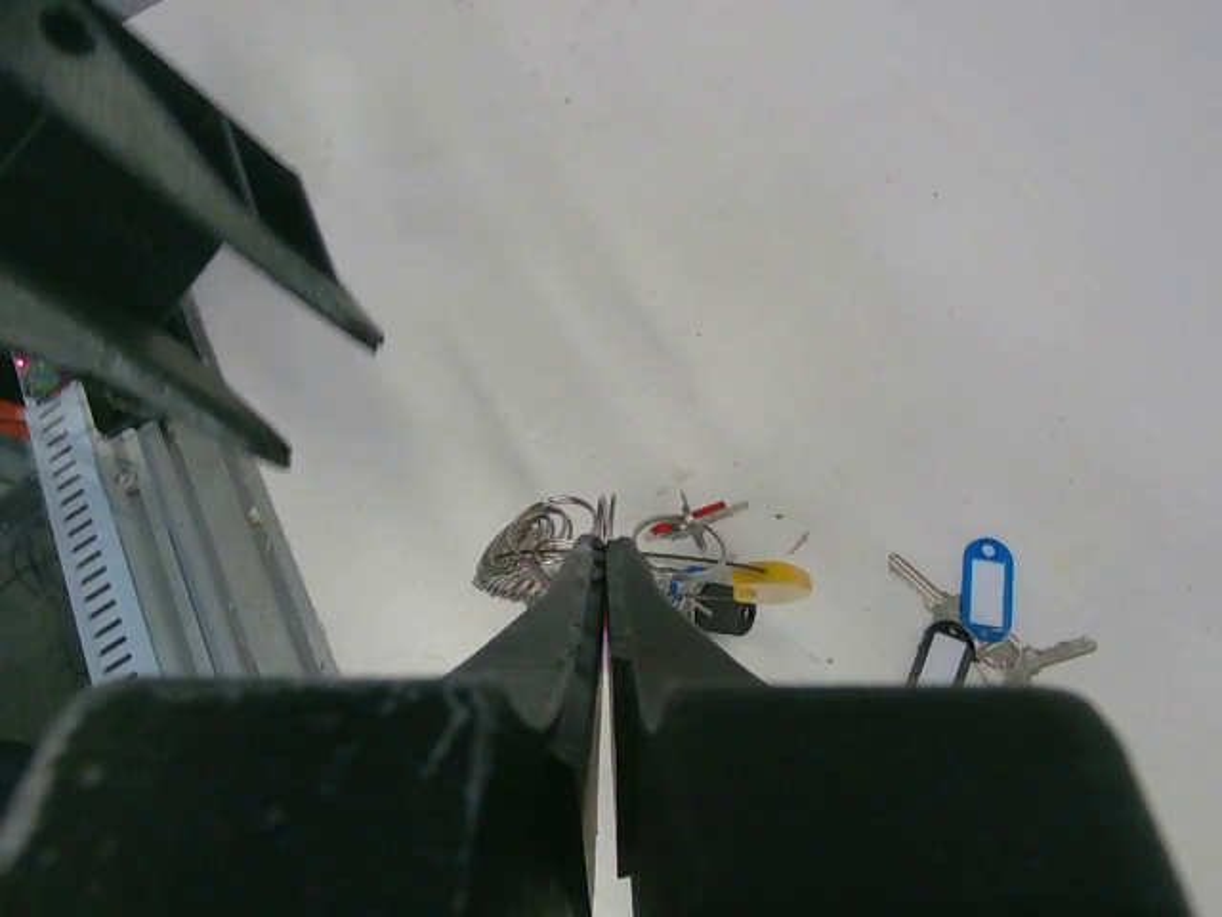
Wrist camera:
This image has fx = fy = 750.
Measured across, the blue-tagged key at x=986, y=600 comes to 23 mm.
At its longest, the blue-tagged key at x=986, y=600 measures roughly 49 mm.
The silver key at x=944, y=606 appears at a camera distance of 344 mm.
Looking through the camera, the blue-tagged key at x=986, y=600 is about 341 mm away.
